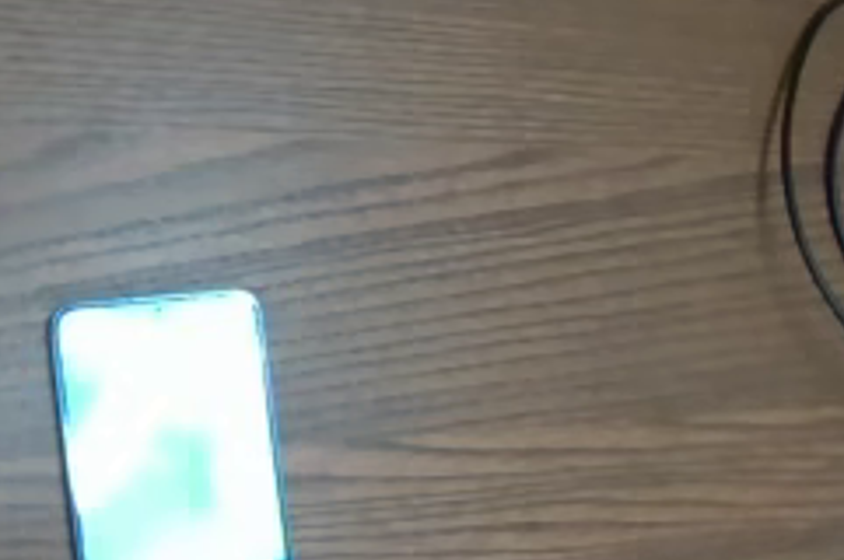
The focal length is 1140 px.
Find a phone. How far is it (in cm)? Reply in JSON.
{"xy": [159, 355], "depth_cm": 40.8}
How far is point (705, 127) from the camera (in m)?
0.53
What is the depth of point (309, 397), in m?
0.44
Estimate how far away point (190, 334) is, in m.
0.41
